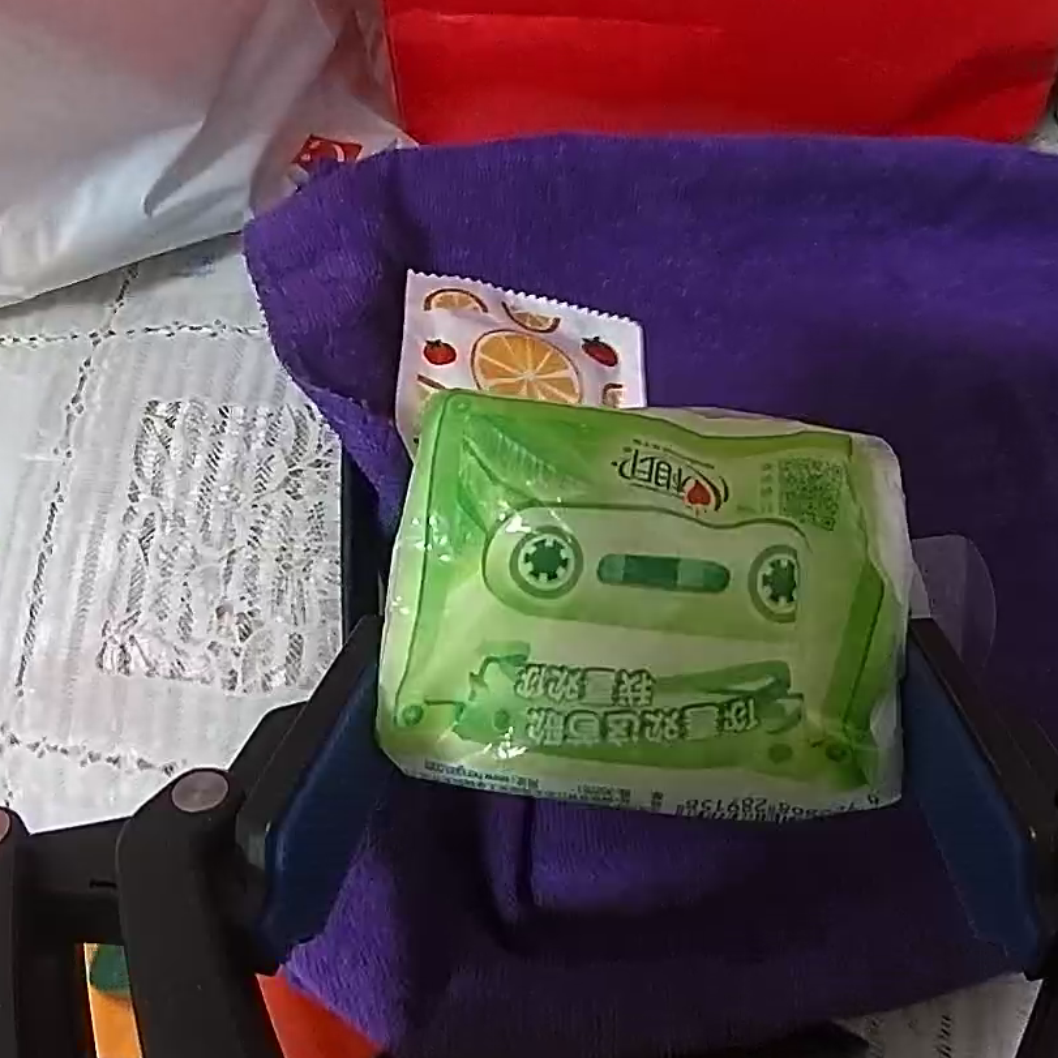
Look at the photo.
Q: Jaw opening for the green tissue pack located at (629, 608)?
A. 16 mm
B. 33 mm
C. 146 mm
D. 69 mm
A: D.
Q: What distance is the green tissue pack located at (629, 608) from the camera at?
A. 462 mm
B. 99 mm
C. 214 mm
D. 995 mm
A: B.
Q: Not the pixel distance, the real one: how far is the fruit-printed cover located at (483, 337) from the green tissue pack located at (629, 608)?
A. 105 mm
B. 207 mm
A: A.
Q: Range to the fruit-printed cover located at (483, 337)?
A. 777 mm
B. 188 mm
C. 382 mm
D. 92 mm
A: B.
